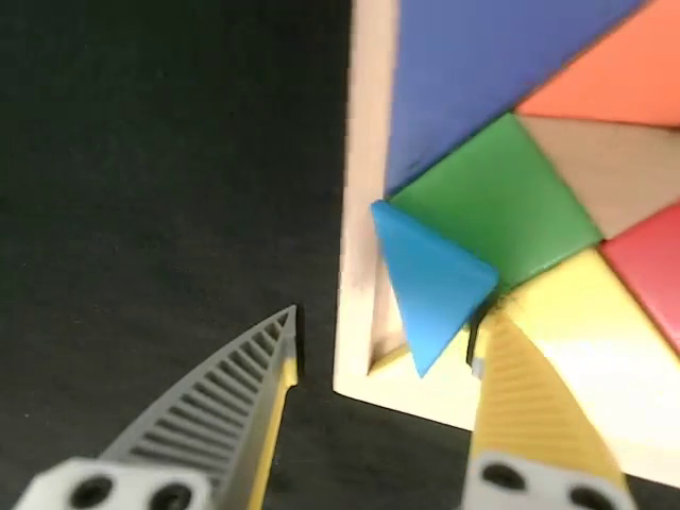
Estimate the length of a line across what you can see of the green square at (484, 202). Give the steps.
True size ≈ 3.9 cm
Edges: (449, 154), (538, 273)
Size in the image = √((538 - 449)² + (273 - 154)²) = 149 px
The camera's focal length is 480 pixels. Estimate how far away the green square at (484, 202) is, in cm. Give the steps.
Distance from the camera = focal length × true size / size in the image = 480 × 3.9 / 149 = 12.6 cm
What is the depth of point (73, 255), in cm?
20.3
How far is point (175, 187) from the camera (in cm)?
17.2
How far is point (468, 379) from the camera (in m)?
0.149
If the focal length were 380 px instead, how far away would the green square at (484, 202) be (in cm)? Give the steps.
Distance from the camera = focal length × true size / size in the image = 380 × 3.9 / 149 = 9.9 cm
